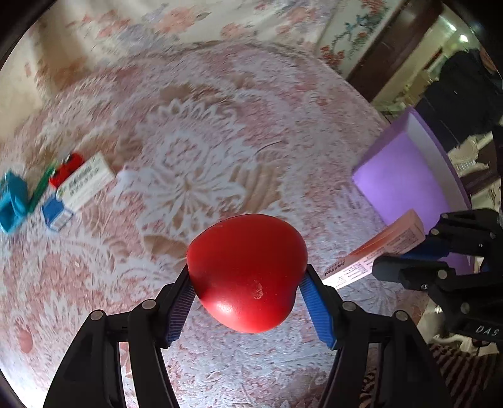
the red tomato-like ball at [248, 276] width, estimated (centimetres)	6.0
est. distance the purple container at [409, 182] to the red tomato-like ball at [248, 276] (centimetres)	23.9
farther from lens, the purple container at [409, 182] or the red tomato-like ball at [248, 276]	purple container
